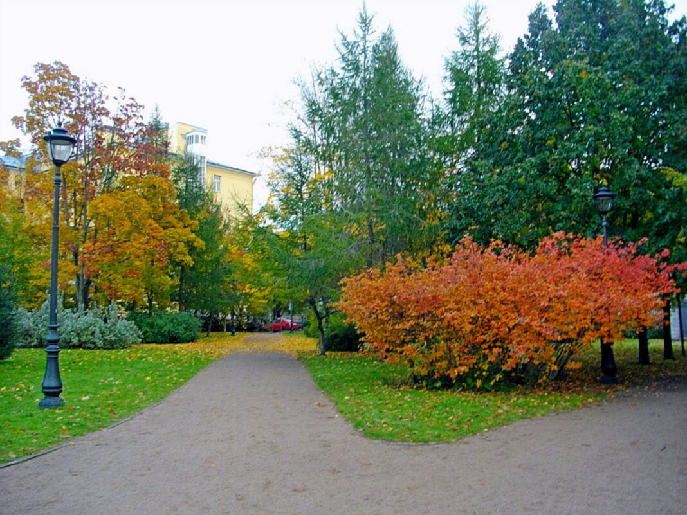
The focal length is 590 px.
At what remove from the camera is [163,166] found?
26766 millimetres

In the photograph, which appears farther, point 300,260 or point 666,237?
point 300,260

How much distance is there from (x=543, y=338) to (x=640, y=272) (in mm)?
2474

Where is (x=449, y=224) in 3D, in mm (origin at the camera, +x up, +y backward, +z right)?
(1010, -18234, 3278)

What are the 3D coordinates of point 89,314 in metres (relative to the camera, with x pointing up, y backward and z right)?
(-2.23, -23.36, -10.04)

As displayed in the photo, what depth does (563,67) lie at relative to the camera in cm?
1576

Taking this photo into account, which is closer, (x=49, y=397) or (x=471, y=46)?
(x=49, y=397)

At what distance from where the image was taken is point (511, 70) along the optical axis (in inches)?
723

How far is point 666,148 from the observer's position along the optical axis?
49.2 feet

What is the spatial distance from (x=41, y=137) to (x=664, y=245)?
74.6 ft

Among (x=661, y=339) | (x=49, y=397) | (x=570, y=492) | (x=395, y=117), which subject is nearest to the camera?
(x=570, y=492)

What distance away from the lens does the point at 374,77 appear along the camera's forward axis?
20094 millimetres

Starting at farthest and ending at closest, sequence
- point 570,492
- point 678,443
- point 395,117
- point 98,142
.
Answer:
1. point 98,142
2. point 395,117
3. point 678,443
4. point 570,492

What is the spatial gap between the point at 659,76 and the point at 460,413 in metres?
10.8

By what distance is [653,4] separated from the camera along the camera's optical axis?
15969mm

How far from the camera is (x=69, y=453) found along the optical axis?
7059 millimetres

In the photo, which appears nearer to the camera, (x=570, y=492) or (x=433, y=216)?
(x=570, y=492)

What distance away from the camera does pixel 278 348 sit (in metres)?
27.3

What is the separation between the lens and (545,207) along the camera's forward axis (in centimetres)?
1608

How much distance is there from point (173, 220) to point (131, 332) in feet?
23.8

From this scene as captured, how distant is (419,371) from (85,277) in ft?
63.7

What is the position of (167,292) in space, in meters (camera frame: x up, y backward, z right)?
(-2.04, -34.72, -10.32)

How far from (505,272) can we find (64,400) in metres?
8.42
